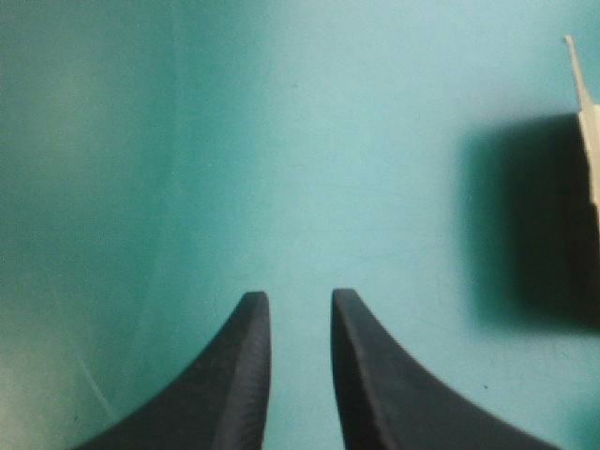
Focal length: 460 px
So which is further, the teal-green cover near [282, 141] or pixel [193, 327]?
The teal-green cover near [282, 141].
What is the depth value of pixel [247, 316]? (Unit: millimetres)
100 millimetres.
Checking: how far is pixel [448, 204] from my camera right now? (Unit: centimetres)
27.7 centimetres.
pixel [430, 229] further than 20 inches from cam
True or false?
False.
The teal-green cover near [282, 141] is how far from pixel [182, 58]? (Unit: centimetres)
7.8 centimetres.
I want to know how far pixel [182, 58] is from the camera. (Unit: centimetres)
27.7 centimetres.
